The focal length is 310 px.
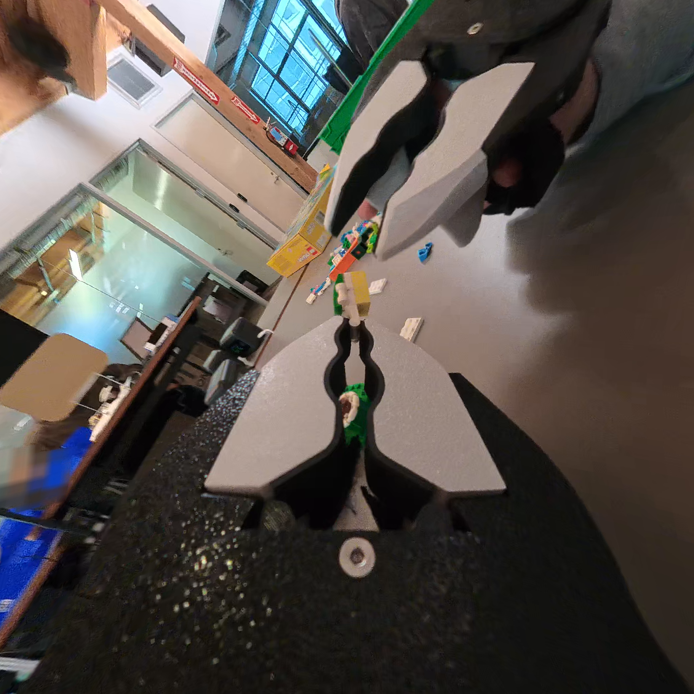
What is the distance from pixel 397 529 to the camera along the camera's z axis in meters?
0.16

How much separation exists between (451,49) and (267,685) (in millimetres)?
214

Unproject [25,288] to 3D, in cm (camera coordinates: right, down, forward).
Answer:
(-318.1, -58.7, 311.7)

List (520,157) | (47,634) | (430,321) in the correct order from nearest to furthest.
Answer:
(520,157) < (430,321) < (47,634)

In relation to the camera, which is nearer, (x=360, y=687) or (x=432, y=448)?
(x=360, y=687)

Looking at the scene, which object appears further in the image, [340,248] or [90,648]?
[340,248]

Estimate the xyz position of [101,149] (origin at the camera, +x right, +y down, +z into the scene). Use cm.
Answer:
(-279.4, -225.8, 355.1)

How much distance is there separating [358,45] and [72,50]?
11.485 feet

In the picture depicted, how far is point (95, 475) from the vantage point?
1378 mm

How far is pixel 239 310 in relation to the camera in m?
4.99

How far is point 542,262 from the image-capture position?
178 millimetres

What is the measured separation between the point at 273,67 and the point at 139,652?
656.0cm

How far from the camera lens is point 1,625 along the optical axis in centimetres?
113.2

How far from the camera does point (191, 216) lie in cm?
462.3

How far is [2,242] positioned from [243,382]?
438.3 cm

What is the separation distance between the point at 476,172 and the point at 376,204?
0.07 metres

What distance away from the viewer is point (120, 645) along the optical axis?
0.137 ft

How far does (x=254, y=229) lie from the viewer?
454.1 centimetres

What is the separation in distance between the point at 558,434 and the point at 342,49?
2.66m

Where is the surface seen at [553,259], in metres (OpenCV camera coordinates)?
(0.119, -0.051, 0.173)

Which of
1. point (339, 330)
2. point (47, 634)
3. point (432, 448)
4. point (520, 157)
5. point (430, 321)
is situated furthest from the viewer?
point (47, 634)

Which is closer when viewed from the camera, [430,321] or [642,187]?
[642,187]

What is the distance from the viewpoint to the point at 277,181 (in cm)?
498.2
